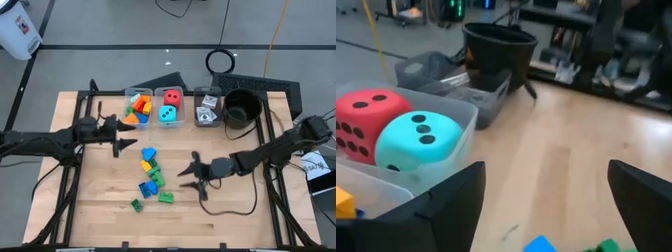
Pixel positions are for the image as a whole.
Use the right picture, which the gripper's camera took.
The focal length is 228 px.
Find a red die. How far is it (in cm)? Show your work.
Location: (361, 126)
Opposite edges: (342, 148), (383, 89)
Size in pixels = √((383 - 342)² + (148 - 89)²) = 72 px
Physical size ≈ 9.4 cm
Depth = focal length · physical size / size in pixels = 228 · 9.4 / 72 = 29.8 cm
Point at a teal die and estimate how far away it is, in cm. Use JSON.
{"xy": [418, 140], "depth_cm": 25.5}
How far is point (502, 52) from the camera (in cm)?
47.2
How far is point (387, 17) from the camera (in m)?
3.58
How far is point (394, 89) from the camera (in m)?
0.34
